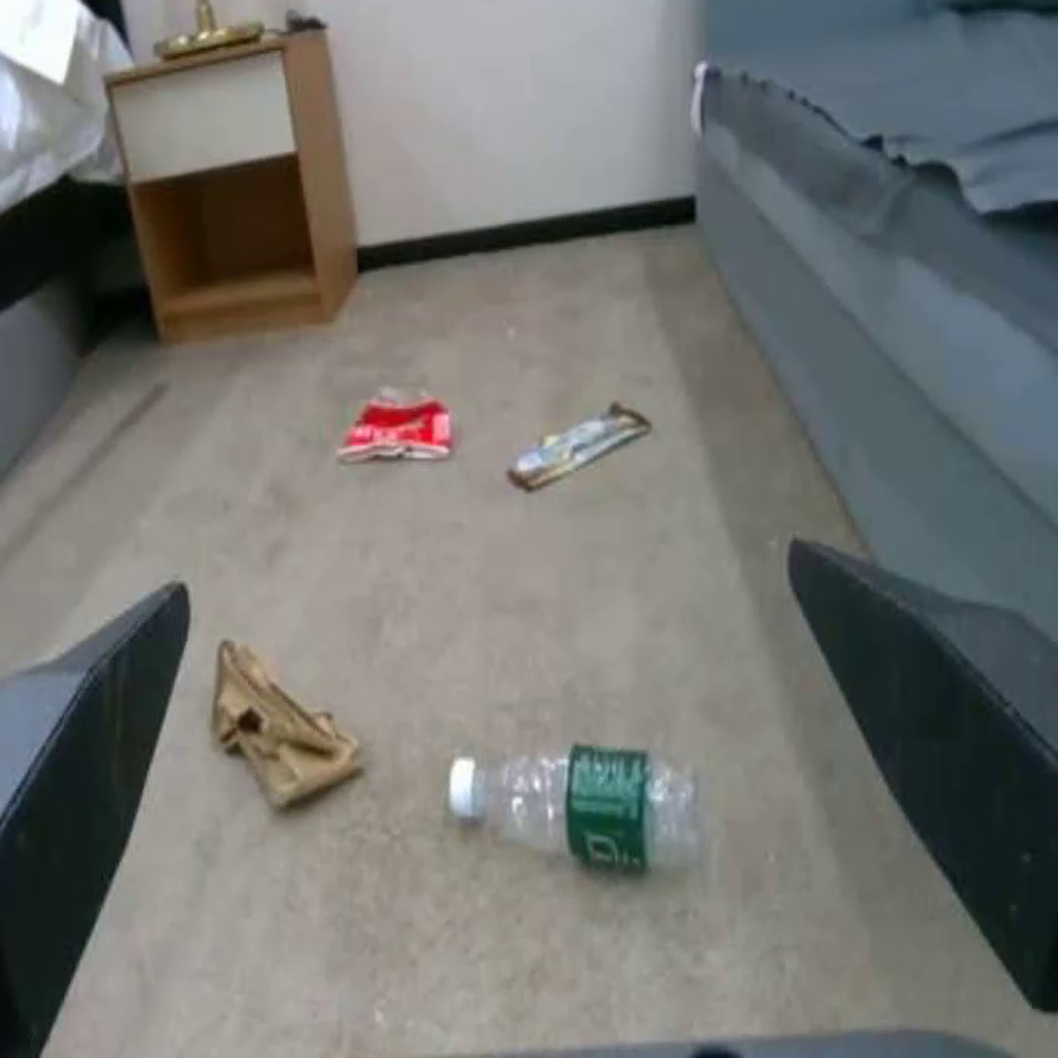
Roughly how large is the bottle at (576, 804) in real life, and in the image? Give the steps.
Real span ≈ 17.5 cm
Edge pixels: (449, 792), (696, 817)
Span in the image = √((696 − 449)² + (817 − 792)²) = 248 px
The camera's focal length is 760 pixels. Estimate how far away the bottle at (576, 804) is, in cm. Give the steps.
Distance from the camera = focal length × real span ÷ span in the image = 760 × 17.5 ÷ 248 = 53.6 cm
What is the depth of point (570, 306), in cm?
145.7
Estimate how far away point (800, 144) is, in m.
0.808
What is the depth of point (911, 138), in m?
0.596
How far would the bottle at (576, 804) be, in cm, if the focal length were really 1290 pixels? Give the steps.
Distance from the camera = focal length × real span ÷ span in the image = 1290 × 17.5 ÷ 248 = 91.0 cm
